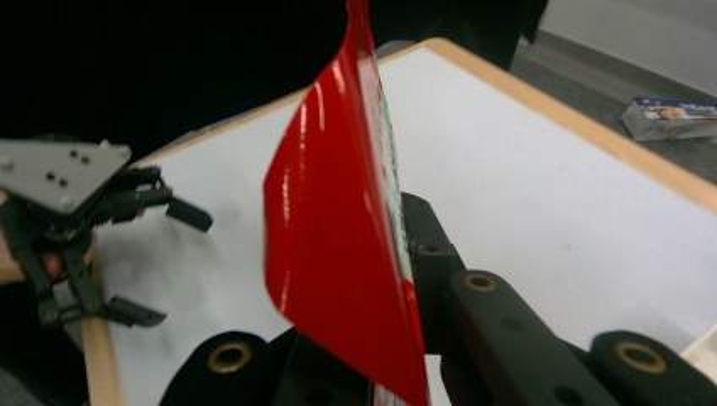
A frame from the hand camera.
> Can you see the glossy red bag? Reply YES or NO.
YES
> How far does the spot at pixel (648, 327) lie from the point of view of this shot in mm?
281 mm
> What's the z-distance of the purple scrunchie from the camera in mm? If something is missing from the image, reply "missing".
missing
